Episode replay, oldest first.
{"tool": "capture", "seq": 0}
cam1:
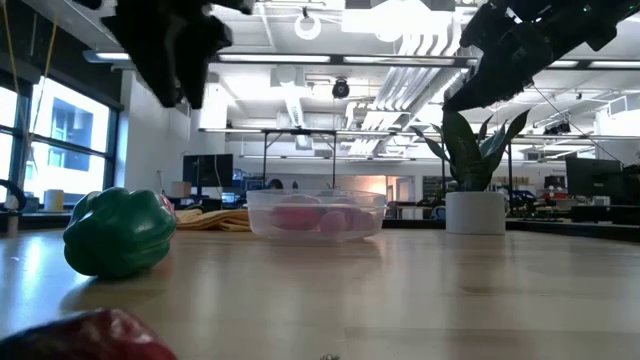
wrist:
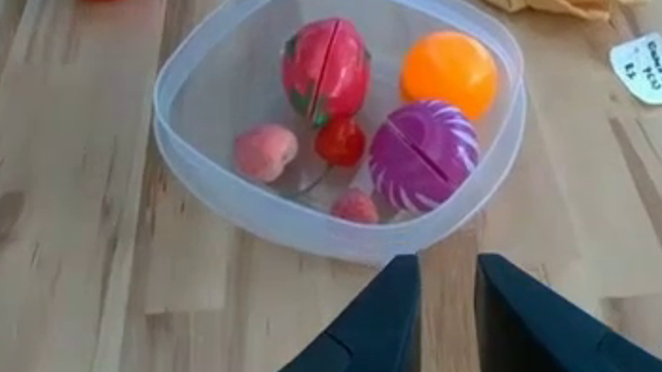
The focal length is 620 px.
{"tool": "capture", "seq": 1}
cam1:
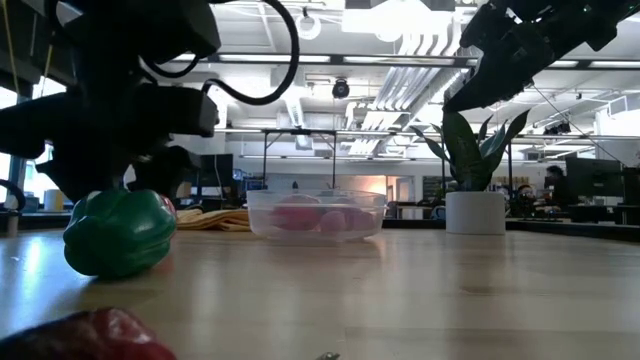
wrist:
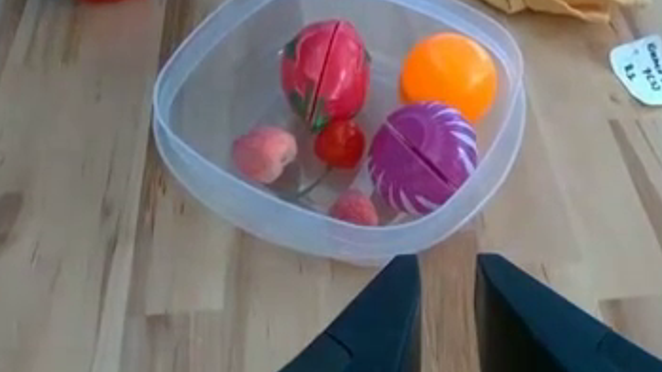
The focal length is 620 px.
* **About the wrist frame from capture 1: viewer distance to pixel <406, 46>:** 0.390 m
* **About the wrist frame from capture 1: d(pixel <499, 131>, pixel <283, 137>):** 0.115 m
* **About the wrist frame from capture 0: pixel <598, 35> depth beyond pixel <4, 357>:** 0.123 m
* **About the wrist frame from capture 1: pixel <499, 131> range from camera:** 0.325 m
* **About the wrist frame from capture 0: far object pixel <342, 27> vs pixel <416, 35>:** Pixel <416, 35>
